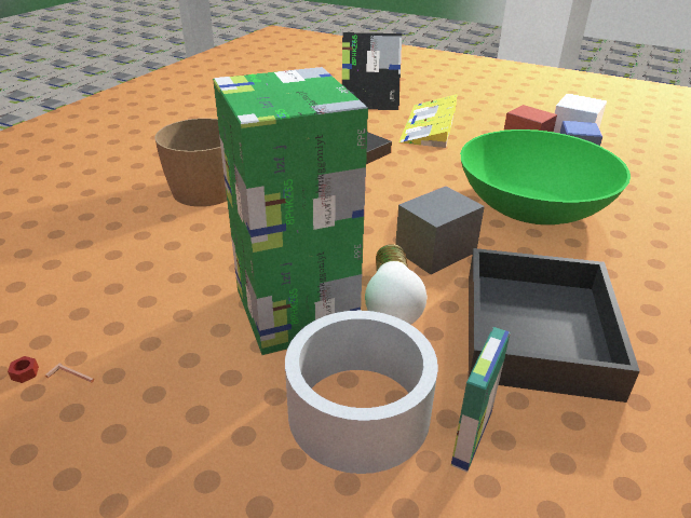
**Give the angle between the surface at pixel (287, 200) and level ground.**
approximately 90°

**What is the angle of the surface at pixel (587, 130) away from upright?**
approximately 88°

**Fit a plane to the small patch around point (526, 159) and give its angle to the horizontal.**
approximately 50°

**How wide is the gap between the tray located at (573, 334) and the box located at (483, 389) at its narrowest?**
approximately 0.9 inches

